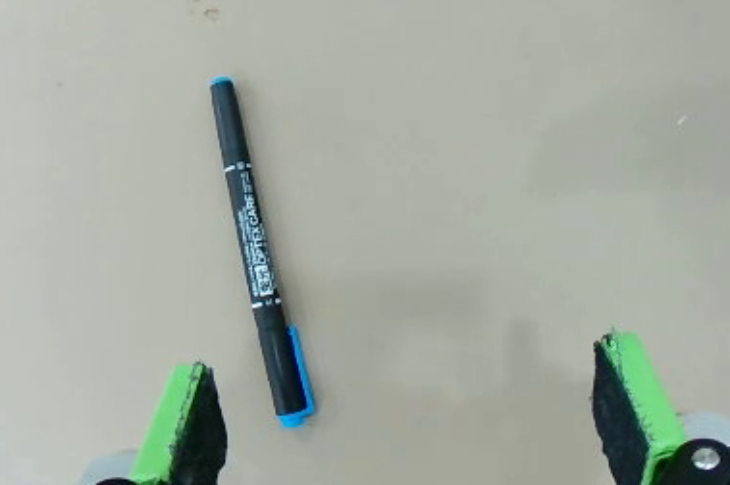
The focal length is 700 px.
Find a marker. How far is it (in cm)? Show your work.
Pixel: (280, 337)
Edge pixels: (217, 77), (299, 424)
Span in pixels = sqrt((299 - 217)^2 + (424 - 77)^2) = 357 px
Physical span ≈ 13.2 cm
Distance from the camera = focal length * physical span / span in pixels = 700 * 13.2 / 357 = 25.9 cm
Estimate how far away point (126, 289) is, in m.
0.27
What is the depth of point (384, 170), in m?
0.25
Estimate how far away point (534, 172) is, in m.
0.24
